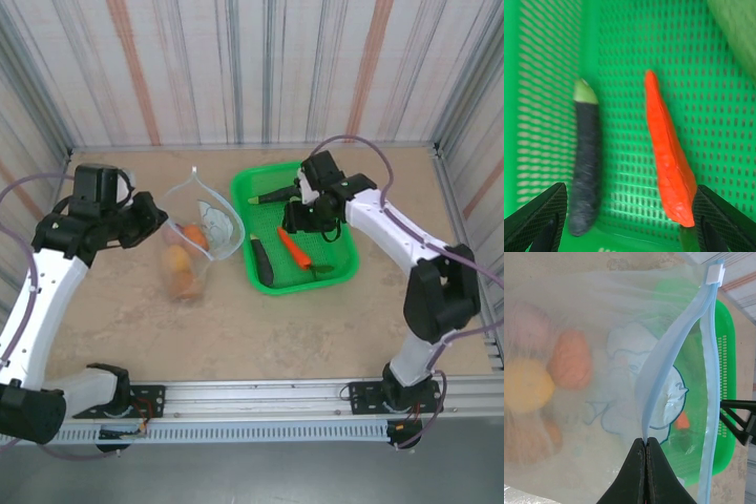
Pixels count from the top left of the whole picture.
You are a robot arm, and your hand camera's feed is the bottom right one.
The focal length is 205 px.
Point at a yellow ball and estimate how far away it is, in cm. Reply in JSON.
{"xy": [524, 386], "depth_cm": 29.4}
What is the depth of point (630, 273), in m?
0.414
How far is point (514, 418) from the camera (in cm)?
28.6
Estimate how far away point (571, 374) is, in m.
0.324
